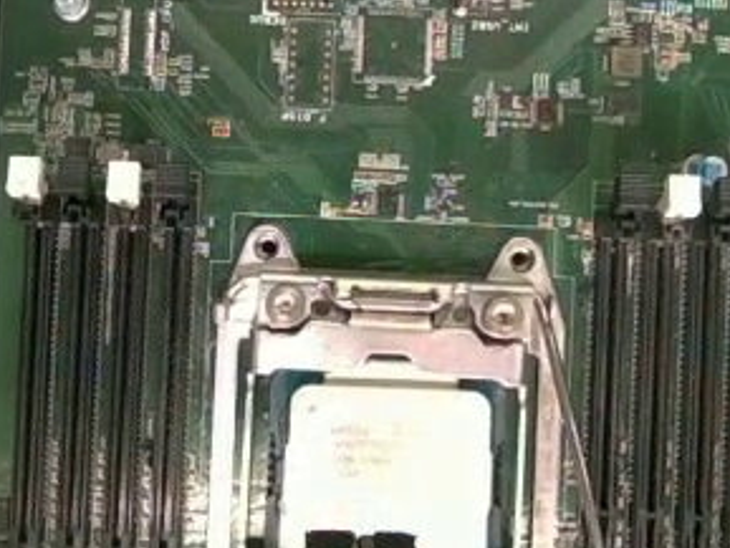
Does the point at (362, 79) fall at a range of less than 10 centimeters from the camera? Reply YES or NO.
NO.

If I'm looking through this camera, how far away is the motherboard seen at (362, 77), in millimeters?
220

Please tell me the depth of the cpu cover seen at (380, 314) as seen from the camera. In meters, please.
0.217

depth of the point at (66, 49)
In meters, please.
0.217

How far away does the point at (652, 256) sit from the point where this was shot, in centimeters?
22.0

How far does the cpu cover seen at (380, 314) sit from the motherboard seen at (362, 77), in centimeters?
5.2

